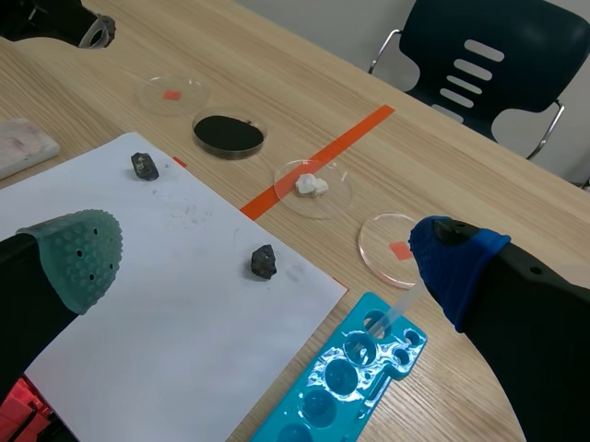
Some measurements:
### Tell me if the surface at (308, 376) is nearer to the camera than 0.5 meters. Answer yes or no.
Yes

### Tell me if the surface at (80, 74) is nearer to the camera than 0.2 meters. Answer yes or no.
No

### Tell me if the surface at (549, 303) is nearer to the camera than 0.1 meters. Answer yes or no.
Yes

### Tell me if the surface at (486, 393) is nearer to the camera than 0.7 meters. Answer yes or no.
Yes

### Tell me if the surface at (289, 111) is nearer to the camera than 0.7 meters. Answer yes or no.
Yes

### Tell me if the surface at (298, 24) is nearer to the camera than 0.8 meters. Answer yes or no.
No

